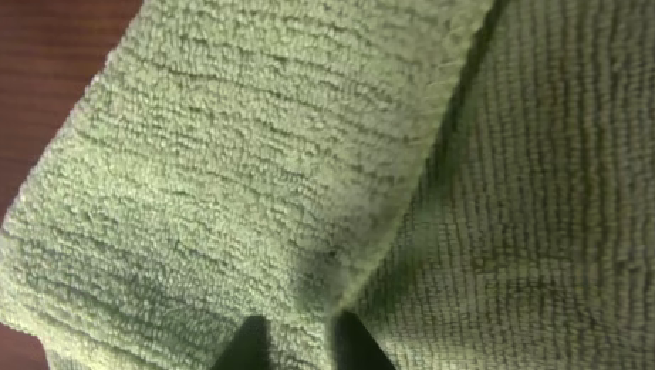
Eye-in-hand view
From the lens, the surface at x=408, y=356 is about 99 mm away.
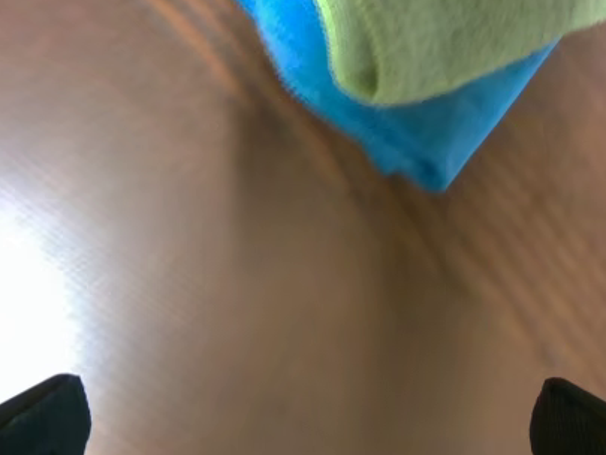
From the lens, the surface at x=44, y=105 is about 206 mm away.
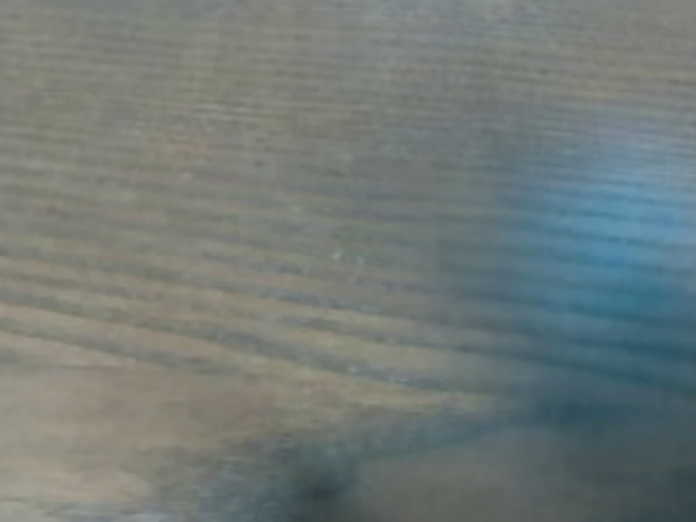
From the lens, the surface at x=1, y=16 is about 270 mm away.
